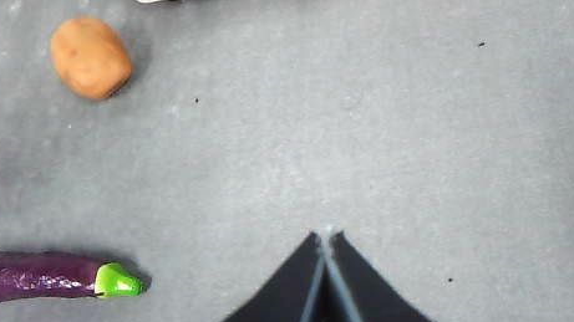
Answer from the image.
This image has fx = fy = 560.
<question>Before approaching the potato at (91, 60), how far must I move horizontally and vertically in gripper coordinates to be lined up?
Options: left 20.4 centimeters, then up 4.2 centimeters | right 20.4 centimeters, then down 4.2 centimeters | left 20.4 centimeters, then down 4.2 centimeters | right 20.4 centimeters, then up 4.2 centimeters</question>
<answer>left 20.4 centimeters, then down 4.2 centimeters</answer>
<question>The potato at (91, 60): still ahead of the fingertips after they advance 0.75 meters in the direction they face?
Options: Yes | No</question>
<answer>No</answer>
